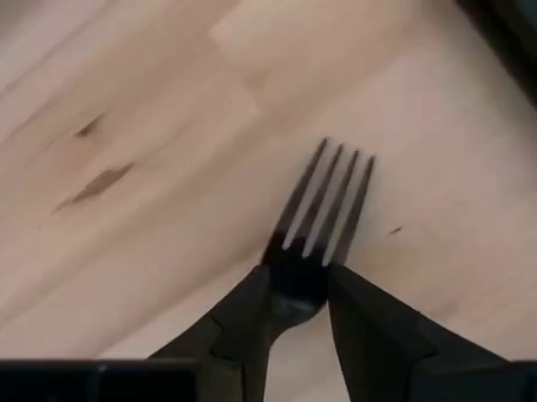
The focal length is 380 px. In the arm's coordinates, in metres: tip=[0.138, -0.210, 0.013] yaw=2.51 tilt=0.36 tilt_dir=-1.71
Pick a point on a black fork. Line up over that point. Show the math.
Black fork: pixel (298, 274)
Spot straight below the gripper: (305, 275)
Error right in the image ≈ -0.002 m
Error up in the image ≈ 0.001 m
Image right, in the arm's axes = (cos(yaw), sin(yaw)) = (cos(2.51), sin(2.51)) = (-0.807, 0.590)
Image up, in the arm's axes = (-sin(yaw), cos(yaw)) = (-0.590, -0.807)
Move = error right × image right + error up × image up = -0.002 × (-0.807, 0.590) + 0.001 × (-0.590, -0.807) = (0.001, -0.002) m
New position = tip + move = (0.138, -0.210) + (0.001, -0.002) = (0.139, -0.212) m
Length of the move = √(0.001² + (-0.002)²) = 0.002 m
Lined up already (within 0.02 m)? 0.002 < 0.02, so yes
